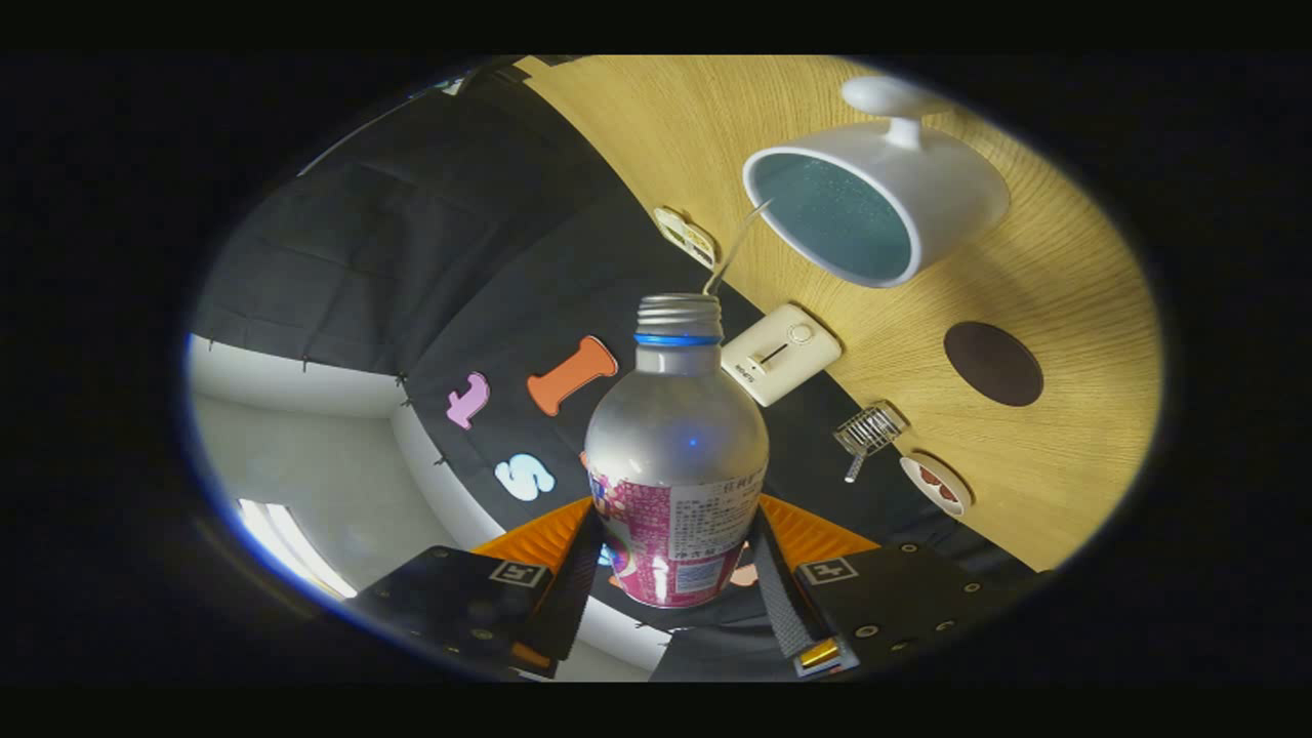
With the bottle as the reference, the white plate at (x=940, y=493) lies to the right in the picture.
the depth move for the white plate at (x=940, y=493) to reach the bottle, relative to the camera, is closer
